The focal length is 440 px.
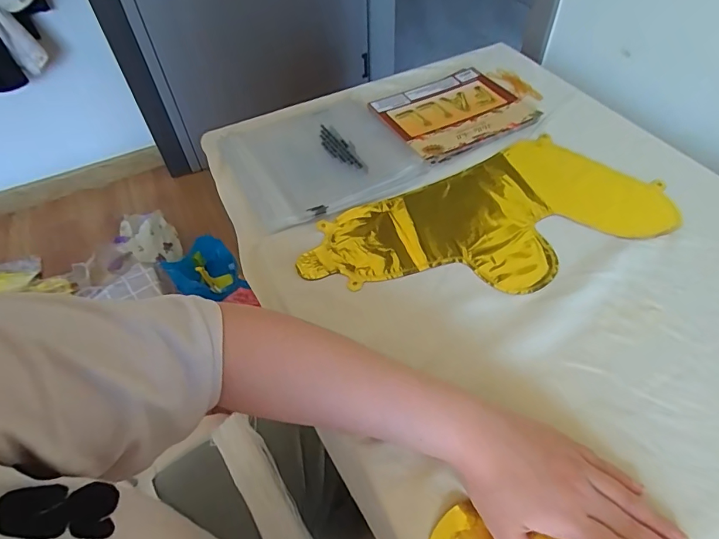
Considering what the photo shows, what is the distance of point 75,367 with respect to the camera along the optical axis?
265 millimetres

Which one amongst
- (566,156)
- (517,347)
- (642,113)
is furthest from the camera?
(642,113)

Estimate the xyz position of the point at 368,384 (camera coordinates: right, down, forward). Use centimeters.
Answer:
(0.7, 8.7, 33.9)

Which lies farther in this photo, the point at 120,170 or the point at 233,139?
the point at 120,170

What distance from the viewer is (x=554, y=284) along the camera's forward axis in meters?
0.47

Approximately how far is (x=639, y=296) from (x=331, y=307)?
0.32 m

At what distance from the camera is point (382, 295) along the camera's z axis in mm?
467

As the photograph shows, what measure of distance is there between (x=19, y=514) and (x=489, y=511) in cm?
28.0

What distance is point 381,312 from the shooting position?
44.9 cm

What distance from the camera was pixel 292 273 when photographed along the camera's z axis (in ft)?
1.63

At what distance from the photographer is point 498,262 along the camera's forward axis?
1.622 ft

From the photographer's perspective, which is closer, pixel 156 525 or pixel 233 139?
pixel 156 525

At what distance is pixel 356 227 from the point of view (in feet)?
1.74

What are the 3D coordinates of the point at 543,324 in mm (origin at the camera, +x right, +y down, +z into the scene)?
(182, 55, 440)

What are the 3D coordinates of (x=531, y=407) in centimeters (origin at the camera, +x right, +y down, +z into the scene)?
(14.8, 11.9, 38.3)

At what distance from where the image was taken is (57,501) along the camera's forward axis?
234 mm

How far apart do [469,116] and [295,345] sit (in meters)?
0.47

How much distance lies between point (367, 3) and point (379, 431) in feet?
6.29

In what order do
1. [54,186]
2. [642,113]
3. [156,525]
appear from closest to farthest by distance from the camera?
[156,525] < [642,113] < [54,186]

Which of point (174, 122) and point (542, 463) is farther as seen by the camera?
point (174, 122)

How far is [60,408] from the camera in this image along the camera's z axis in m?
0.25

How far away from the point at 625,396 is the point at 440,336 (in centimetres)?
16.9

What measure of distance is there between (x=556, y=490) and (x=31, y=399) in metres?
0.34
